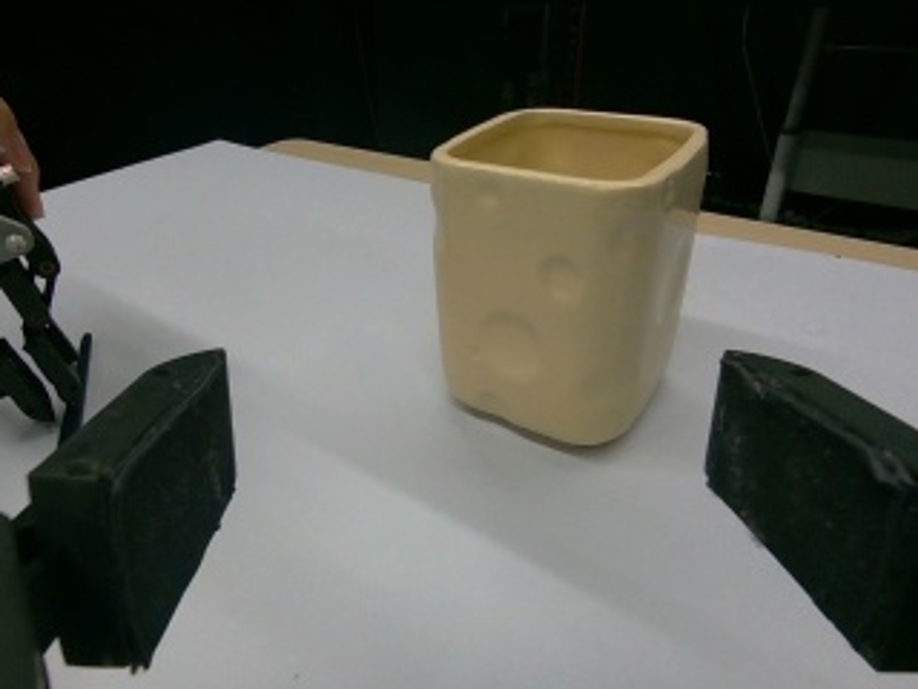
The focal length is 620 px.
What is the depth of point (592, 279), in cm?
20.0
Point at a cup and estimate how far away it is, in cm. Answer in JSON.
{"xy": [569, 271], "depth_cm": 20.1}
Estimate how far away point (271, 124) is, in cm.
169.2
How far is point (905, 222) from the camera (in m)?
1.636
